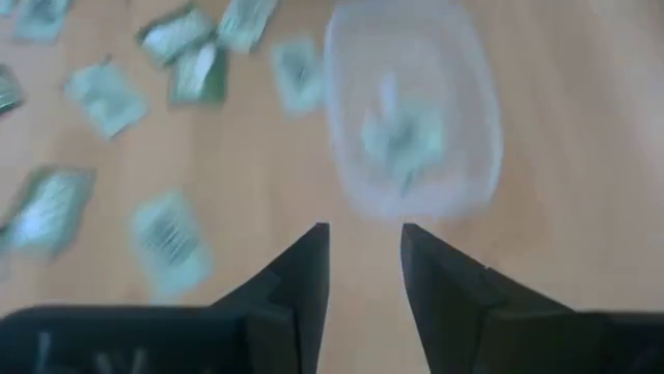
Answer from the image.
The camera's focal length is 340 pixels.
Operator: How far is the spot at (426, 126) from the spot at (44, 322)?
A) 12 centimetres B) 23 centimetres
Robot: B)
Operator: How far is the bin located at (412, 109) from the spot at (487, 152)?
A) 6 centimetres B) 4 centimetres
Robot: A)
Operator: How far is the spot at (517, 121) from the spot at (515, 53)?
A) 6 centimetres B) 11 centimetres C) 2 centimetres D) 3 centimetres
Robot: A)
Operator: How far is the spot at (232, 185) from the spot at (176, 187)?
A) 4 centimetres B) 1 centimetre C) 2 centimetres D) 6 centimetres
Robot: A)
